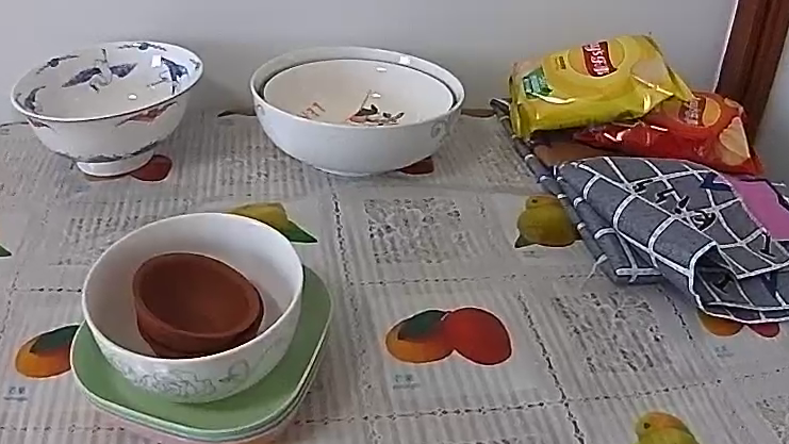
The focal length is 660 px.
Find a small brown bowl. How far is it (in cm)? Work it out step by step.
Position in the image: (194, 305)
Edges: (134, 305), (262, 305)
Apparent span = 262 - 134 = 128 px
True span ≈ 7.1 cm
Distance from the camera = focal length * true span / apparent span = 660 * 7.1 / 128 = 36.6 cm
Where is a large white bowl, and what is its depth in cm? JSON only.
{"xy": [377, 88], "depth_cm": 65.5}
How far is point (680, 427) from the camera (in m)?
0.383
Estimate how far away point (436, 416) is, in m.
0.382
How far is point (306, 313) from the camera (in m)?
0.381
